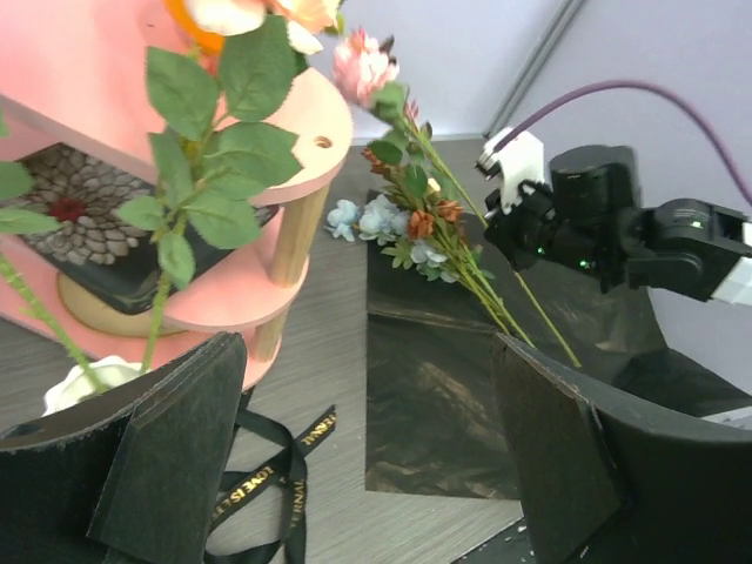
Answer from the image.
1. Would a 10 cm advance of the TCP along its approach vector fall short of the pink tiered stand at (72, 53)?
yes
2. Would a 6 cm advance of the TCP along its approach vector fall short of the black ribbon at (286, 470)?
yes
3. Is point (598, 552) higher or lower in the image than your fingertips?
lower
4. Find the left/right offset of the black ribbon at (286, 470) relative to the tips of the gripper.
left: 9.9 cm
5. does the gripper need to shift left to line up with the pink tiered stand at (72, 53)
yes
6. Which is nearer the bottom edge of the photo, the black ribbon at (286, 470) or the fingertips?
the black ribbon at (286, 470)
